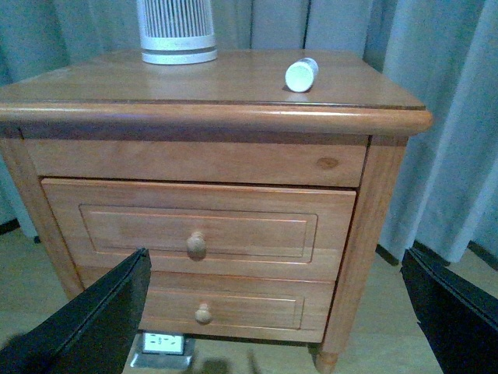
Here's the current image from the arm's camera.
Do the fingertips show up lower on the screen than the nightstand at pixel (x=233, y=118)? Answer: Yes
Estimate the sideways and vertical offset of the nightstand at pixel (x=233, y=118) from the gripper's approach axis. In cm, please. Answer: Left by 2.5 centimeters and down by 2.0 centimeters
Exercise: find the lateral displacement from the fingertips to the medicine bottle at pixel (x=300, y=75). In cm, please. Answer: Right by 4.5 centimeters
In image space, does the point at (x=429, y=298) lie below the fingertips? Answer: Yes
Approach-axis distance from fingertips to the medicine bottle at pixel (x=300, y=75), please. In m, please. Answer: 0.267 meters
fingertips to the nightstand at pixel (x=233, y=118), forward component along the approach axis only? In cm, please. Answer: 22.1 centimeters
